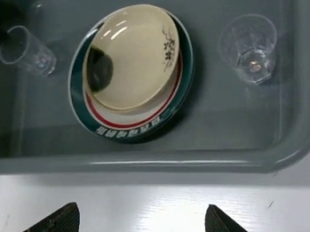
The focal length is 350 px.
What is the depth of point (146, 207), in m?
0.49
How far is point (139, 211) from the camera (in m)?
0.49
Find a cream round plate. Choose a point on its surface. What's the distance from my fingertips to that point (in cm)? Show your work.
Where the fingertips would meet: at (140, 212), depth ≈ 14.9 cm
Cream round plate: at (134, 59), depth ≈ 50.5 cm
Ahead = object depth − fingertip depth = 50.5 − 14.9 = 35.6 cm
Right of the fingertips ≈ -2.3 cm
Down from the fingertips ≈ -17.6 cm
Total distance = √(ahead² + right² + down²) = √(35.6² + (-2.3)² + (-17.6)²) = 39.8 cm
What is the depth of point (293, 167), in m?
0.41
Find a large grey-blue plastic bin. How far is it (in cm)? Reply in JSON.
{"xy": [146, 164], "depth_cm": 33.3}
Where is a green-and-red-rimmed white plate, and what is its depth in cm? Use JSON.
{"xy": [129, 129], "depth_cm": 48.3}
